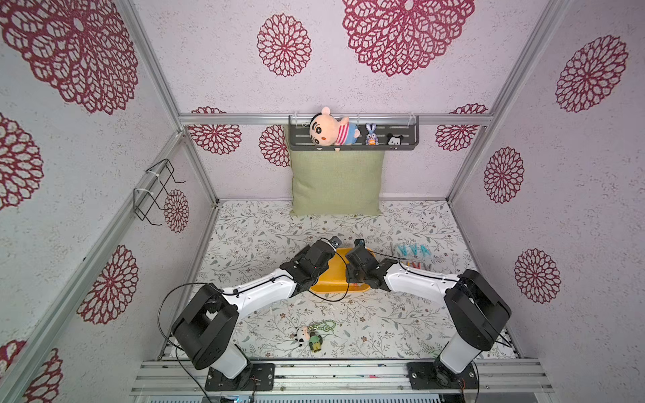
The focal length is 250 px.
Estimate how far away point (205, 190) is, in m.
1.199
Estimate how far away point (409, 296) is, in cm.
92.9
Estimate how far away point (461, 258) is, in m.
1.030
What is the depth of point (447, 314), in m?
0.881
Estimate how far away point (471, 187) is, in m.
1.139
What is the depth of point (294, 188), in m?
1.117
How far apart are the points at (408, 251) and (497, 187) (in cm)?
41.9
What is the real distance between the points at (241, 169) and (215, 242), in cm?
35.2
